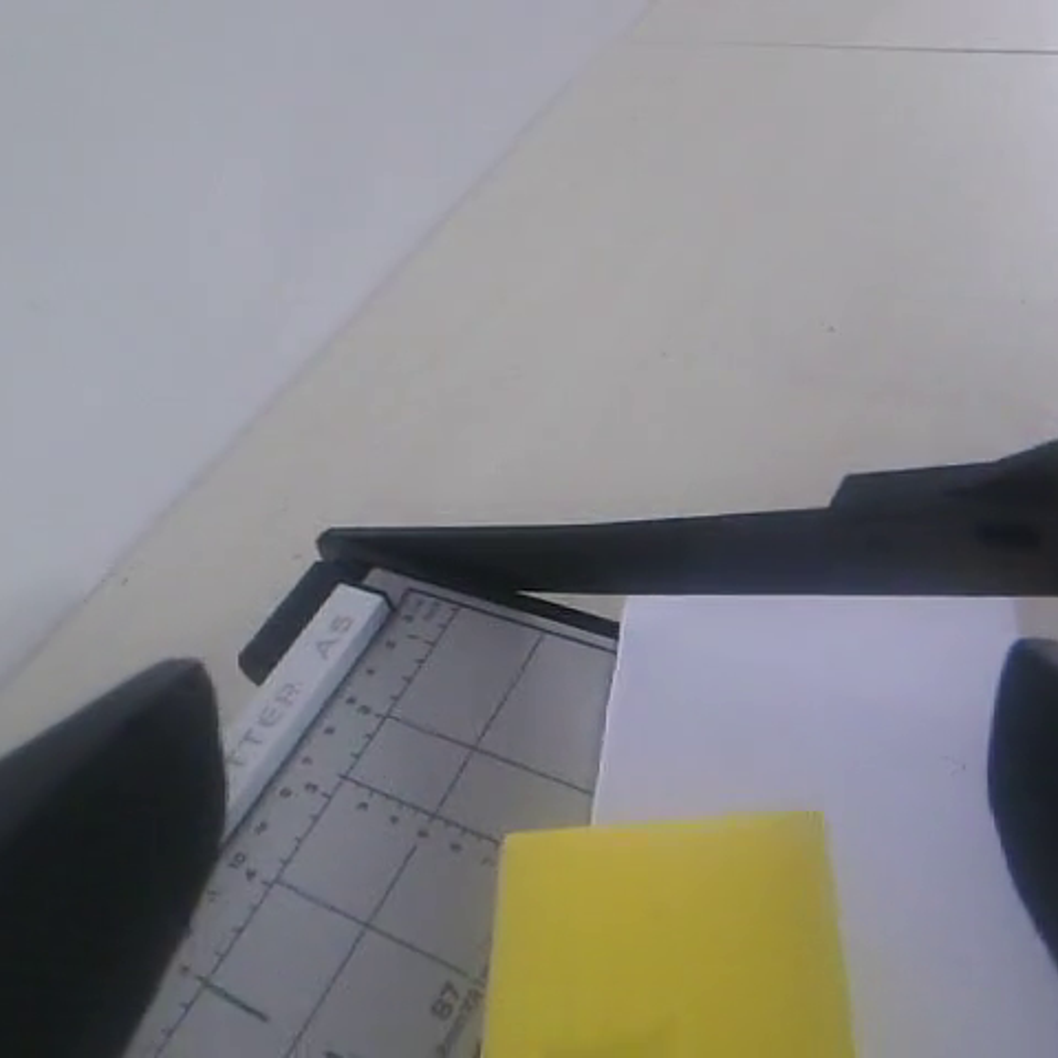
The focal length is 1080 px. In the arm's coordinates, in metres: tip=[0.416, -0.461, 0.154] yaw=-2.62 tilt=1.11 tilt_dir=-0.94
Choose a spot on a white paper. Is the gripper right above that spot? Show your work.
White paper: pixel (812, 730)
Where the gripper would land: (723, 1011)
Offset right in the picture ≈ 0.020 m
Offset up in the picture ≈ 0.082 m
Picture right, in the arm's axes = (cos(yaw), sin(yaw)) = (cos(-2.62), sin(-2.62)) = (-0.867, -0.498)
Picture up, in the arm's axes = (-sin(yaw), cos(yaw)) = (0.498, -0.867)
Move = offset right × picture right + offset up × picture up = 0.020 × (-0.867, -0.498) + 0.082 × (0.498, -0.867) = (0.023, -0.081) m
Target = tip + move = (0.416, -0.461) + (0.023, -0.081) = (0.439, -0.542) m
Length of the move = √(0.023² + (-0.081)²) = 0.084 m
Lined up (within 0.02 m)? 0.084 ≥ 0.02, so no
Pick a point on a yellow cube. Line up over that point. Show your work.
Yellow cube: pixel (668, 937)
Where the gripper would land: (723, 1011)
Offset right in the picture ≈ -0.009 m
Offset up in the picture ≈ 0.013 m
Picture right, in the arm's axes = (cos(yaw), sin(yaw)) = (cos(-2.62), sin(-2.62)) = (-0.867, -0.498)
Picture up, in the arm's axes = (-sin(yaw), cos(yaw)) = (0.498, -0.867)
Move = offset right × picture right + offset up × picture up = -0.009 × (-0.867, -0.498) + 0.013 × (0.498, -0.867) = (0.014, -0.007) m
Target = tip + move = (0.416, -0.461) + (0.014, -0.007) = (0.430, -0.468) m
Length of the move = √(0.014² + (-0.007)²) = 0.016 m
Already lined up (within 0.02 m)? 0.016 < 0.02, so yes
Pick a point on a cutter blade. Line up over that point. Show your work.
Cutter blade: pixel (702, 554)
Where the gripper would land: (723, 1011)
Offset right in the picture ≈ 0.001 m
Offset up in the picture ≈ 0.108 m
Picture right, in the arm's axes = (cos(yaw), sin(yaw)) = (cos(-2.62), sin(-2.62)) = (-0.867, -0.498)
Picture up, in the arm's axes = (-sin(yaw), cos(yaw)) = (0.498, -0.867)
Move = offset right × picture right + offset up × picture up = 0.001 × (-0.867, -0.498) + 0.108 × (0.498, -0.867) = (0.053, -0.094) m
Target = tip + move = (0.416, -0.461) + (0.053, -0.094) = (0.469, -0.555) m
Length of the move = √(0.053² + (-0.094)²) = 0.108 m
Already lined up (within 0.02 m)? 0.108 ≥ 0.02, so no
